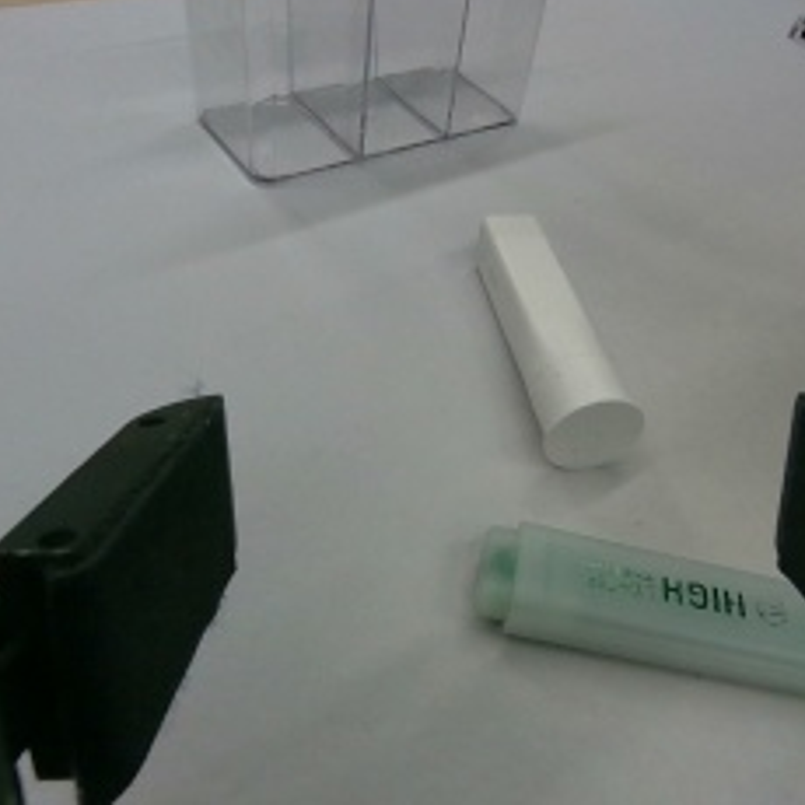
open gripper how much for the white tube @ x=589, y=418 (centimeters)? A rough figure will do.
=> It measures about 2 cm.
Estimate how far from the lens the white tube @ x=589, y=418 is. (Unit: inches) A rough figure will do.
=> 8 in or so.
